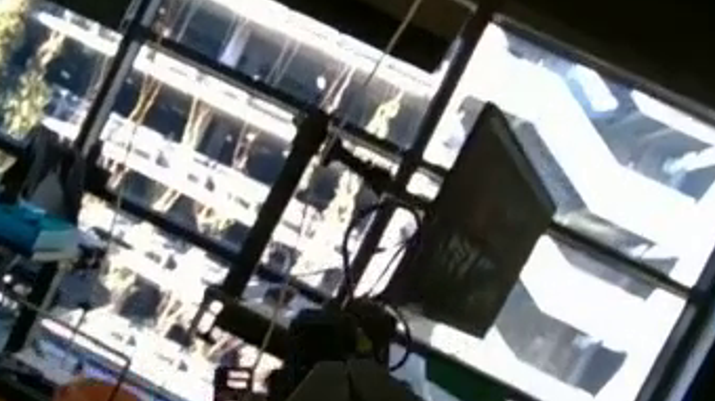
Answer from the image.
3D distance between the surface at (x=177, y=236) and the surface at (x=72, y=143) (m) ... 0.69
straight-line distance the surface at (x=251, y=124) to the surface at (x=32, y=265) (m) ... 1.32
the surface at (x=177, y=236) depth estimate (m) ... 3.20
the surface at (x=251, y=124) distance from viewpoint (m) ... 3.24
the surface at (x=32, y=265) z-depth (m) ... 2.23
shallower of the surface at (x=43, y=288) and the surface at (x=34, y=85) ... surface at (x=43, y=288)
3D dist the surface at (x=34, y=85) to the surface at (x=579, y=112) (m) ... 2.56
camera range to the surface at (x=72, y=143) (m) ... 3.20
